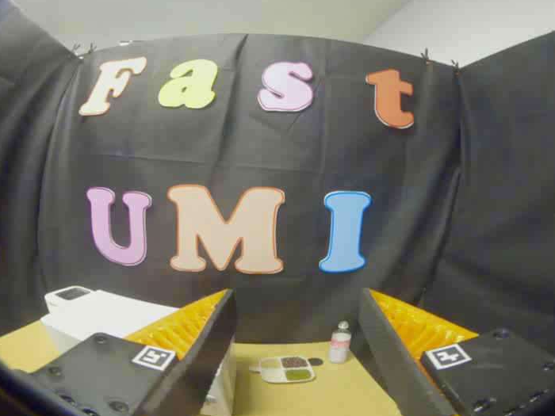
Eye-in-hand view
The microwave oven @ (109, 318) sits 549 mm from the camera.
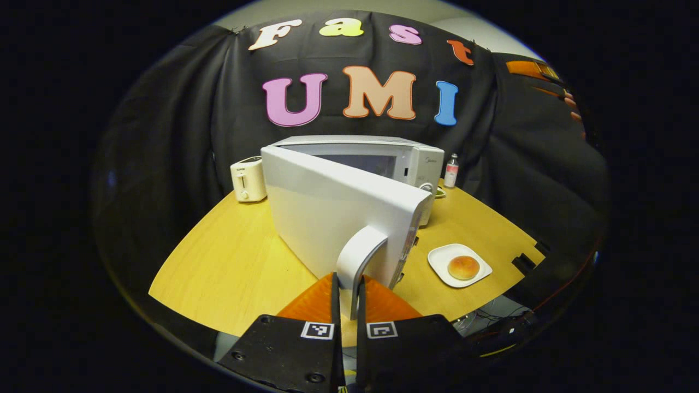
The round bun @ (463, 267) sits 269 mm from the camera.
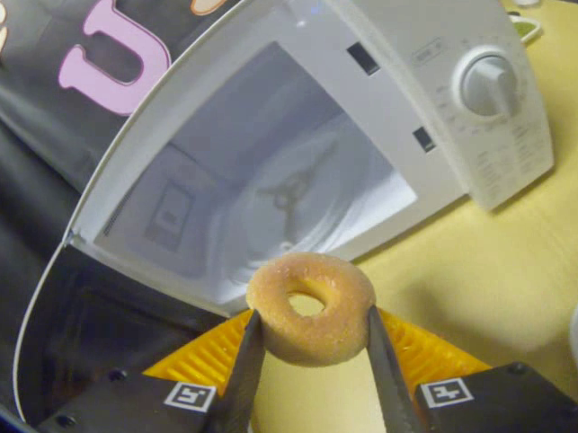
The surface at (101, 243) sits 263 mm from the camera.
